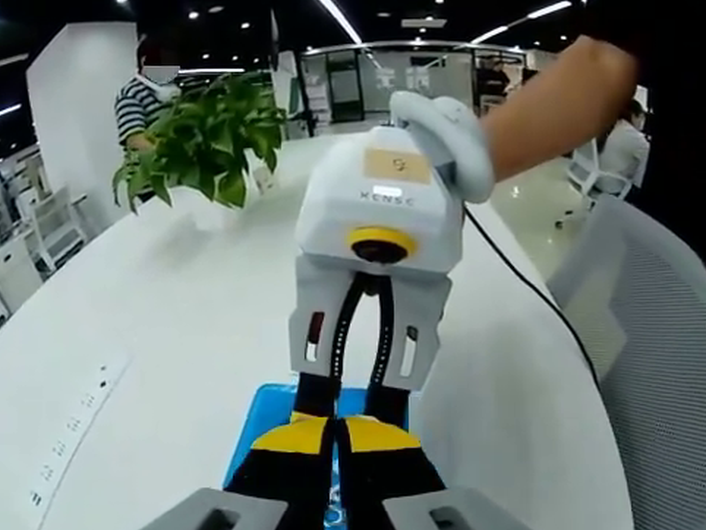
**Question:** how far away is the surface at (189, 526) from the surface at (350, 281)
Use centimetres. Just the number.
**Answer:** 14.0

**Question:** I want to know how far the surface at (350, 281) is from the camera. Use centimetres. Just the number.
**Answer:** 16.8

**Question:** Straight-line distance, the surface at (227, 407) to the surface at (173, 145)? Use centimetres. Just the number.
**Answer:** 49.7

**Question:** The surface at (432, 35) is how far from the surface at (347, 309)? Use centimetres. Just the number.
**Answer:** 656.4

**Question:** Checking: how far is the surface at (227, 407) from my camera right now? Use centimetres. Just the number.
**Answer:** 27.2

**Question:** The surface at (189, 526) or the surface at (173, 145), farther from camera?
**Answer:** surface at (173, 145)

